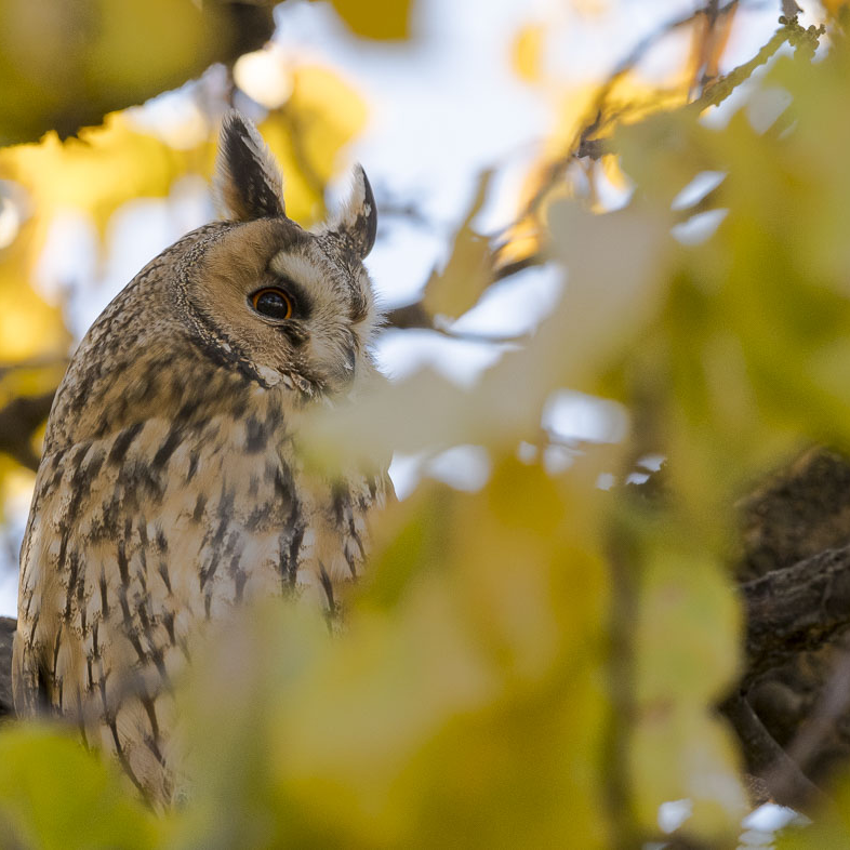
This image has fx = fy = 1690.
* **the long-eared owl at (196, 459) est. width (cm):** 12.7
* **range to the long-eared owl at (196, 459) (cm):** 64.1
